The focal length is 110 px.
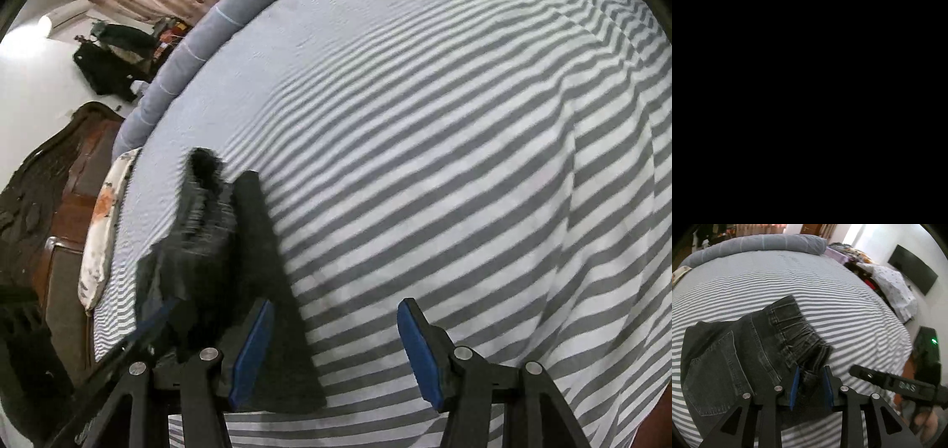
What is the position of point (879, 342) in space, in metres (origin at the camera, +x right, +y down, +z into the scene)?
(0.233, 0.006, 0.302)

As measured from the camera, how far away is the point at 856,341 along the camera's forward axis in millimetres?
264

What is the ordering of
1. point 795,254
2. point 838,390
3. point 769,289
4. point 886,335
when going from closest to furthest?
point 838,390, point 769,289, point 886,335, point 795,254

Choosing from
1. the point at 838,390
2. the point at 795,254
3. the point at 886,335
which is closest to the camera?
the point at 838,390

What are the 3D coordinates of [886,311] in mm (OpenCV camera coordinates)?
(445, -165, 480)

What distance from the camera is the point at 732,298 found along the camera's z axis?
21.9cm

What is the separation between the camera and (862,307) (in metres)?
0.39

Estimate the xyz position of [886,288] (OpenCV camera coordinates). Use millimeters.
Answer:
(1090, -741, 1078)

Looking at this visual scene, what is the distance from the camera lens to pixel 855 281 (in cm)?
61.2

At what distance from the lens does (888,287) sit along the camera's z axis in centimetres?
105.0

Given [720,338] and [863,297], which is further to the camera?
[863,297]

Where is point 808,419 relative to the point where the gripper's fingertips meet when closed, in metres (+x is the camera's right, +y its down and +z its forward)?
(-0.003, 0.100, 0.014)

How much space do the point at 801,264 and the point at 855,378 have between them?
593 mm

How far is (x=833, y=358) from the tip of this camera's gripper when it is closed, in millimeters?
98

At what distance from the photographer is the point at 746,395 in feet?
0.21

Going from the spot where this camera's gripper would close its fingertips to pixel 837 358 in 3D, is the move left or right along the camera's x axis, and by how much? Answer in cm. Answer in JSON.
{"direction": "right", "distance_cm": 5.8}

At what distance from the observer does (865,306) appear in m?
0.41

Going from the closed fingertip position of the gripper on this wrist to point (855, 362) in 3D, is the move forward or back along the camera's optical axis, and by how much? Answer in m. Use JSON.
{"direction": "forward", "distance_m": 0.098}

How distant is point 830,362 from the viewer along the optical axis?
8.17 inches

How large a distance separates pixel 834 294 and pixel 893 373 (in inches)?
13.92

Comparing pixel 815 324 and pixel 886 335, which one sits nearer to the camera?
pixel 815 324

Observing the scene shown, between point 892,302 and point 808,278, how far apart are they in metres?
1.38

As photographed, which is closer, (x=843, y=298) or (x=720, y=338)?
(x=720, y=338)

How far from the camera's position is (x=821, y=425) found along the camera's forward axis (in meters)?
0.14

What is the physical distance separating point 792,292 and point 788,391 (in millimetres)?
295

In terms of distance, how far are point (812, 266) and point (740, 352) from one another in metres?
0.60

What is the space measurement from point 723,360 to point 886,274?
6.178 feet
